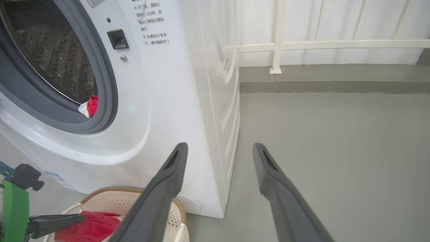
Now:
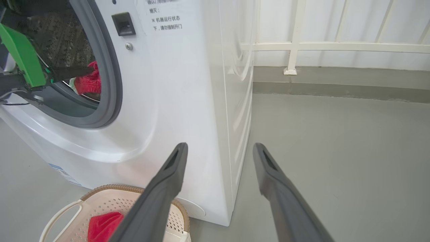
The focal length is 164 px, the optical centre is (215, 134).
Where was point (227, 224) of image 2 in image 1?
[221, 217]
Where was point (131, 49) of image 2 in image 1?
[125, 60]
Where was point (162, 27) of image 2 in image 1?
[152, 42]
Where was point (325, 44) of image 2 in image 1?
[306, 44]
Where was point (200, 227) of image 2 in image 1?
[197, 222]
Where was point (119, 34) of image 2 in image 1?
[114, 48]
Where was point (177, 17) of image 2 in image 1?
[164, 34]
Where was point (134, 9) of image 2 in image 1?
[127, 27]
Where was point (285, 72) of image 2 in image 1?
[270, 72]
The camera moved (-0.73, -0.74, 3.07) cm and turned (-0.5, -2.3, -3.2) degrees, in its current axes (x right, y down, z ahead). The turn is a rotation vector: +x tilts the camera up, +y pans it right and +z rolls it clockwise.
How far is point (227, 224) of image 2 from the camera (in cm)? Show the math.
In image 1: (221, 217)
Lens distortion: small
With the camera's turn undone = (221, 217) rotated by (0.5, 2.3, 3.2) degrees = (223, 216)
Shift in y = 216 - 224 = -8 px, too small to triangulate
Depth by eye: about 41.8 cm
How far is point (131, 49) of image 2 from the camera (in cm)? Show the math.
In image 1: (125, 60)
Lens distortion: small
With the camera's turn undone = (125, 60) rotated by (0.5, 2.3, 3.2) degrees = (137, 55)
Shift in x = 137 - 131 = 6 px, too small to triangulate
Depth by eye: about 19.0 cm
